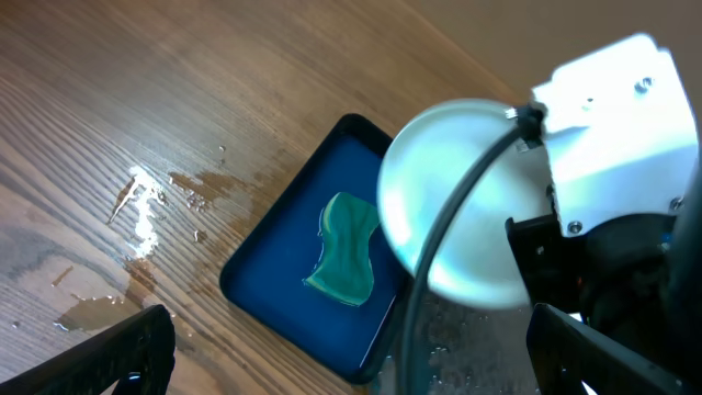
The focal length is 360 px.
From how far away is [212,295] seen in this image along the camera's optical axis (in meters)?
0.359

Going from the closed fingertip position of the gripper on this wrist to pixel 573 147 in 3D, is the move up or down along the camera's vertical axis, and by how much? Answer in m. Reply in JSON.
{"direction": "up", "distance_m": 0.057}

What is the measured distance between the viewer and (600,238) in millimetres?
156

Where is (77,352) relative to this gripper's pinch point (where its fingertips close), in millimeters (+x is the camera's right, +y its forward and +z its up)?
(-52, -27, 4)

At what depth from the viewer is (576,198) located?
0.163 meters

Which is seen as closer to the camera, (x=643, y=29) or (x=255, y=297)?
(x=255, y=297)

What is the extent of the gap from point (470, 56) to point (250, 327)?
56.6 cm

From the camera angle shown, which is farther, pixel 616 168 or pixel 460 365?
pixel 460 365

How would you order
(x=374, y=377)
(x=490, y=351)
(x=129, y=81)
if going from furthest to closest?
(x=490, y=351)
(x=129, y=81)
(x=374, y=377)

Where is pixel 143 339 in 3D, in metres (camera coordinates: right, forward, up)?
(-0.049, 0.082, -0.033)

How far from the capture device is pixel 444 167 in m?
0.289

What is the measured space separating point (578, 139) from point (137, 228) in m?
0.377

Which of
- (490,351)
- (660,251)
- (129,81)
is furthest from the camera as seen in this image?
(490,351)

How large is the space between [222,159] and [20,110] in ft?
0.647

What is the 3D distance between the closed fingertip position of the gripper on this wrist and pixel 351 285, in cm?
29.0

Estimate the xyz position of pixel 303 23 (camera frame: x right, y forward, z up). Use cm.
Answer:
(-7.1, 52.6, 25.9)

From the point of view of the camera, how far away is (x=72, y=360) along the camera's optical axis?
0.065m

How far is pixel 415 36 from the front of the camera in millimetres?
601

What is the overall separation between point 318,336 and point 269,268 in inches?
3.52

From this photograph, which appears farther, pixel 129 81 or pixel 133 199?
pixel 129 81

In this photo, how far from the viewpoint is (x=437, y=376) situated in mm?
409

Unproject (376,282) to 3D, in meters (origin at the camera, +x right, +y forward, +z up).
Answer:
(0.030, 0.419, -0.099)

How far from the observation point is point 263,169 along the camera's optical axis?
42.4 cm

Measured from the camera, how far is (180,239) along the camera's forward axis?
36.6 centimetres

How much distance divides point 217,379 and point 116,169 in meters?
0.235

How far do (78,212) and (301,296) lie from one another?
234 millimetres

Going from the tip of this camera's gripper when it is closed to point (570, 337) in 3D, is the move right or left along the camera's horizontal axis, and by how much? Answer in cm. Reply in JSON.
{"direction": "right", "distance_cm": 4.9}
